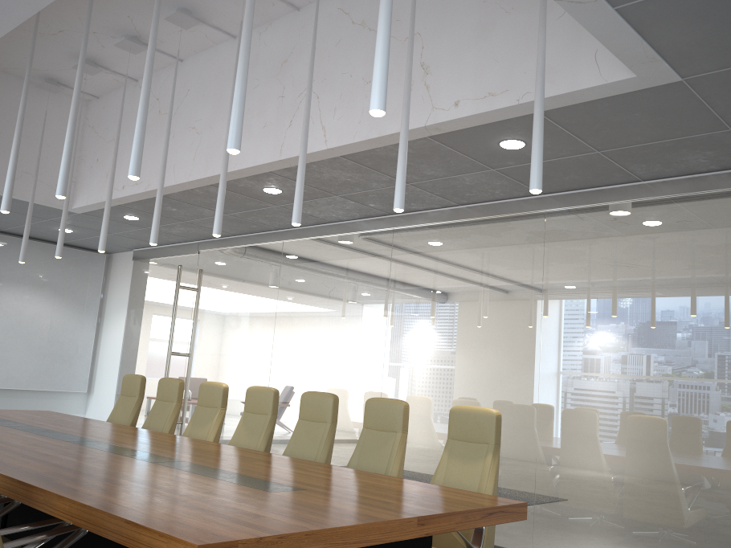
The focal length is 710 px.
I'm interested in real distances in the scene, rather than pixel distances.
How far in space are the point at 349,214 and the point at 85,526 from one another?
590 centimetres

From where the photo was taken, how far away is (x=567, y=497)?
6.46 meters

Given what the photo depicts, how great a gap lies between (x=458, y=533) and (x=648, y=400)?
2.47m

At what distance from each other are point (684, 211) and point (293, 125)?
3554 millimetres

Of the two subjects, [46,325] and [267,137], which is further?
[46,325]

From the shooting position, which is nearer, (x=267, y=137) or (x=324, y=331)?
(x=267, y=137)

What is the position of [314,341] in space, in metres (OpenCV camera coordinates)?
(-0.65, 0.86, 9.05)

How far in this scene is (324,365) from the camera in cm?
886

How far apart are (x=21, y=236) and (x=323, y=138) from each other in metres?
8.02

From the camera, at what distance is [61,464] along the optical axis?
4256 mm

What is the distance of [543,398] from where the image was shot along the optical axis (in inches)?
267

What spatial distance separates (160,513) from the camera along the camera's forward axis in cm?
306

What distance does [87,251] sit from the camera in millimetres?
12735

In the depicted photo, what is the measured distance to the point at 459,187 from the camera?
7085mm

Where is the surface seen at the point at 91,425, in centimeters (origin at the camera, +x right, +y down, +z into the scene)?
(-269, 149, 706)

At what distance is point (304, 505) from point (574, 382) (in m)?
3.79

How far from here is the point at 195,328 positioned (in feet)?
35.7

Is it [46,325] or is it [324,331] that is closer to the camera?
[324,331]

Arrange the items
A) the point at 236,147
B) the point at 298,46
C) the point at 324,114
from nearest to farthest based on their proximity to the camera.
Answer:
the point at 236,147 → the point at 324,114 → the point at 298,46

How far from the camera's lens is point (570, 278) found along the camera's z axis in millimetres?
6788

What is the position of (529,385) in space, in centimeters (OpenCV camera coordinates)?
(159, 108, 690)

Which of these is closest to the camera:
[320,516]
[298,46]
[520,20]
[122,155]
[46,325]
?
[320,516]

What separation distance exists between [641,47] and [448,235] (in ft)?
13.3
